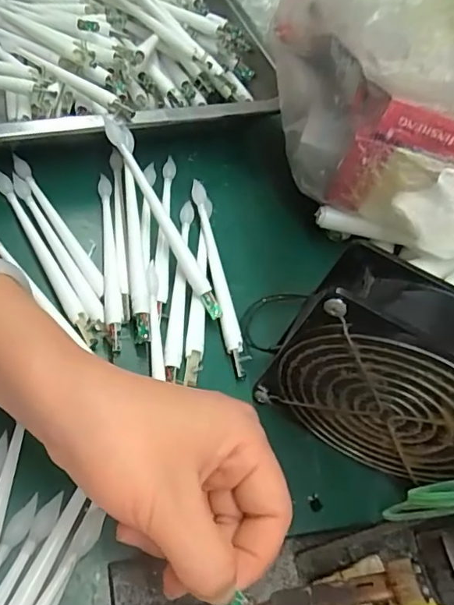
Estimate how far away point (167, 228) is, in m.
0.339
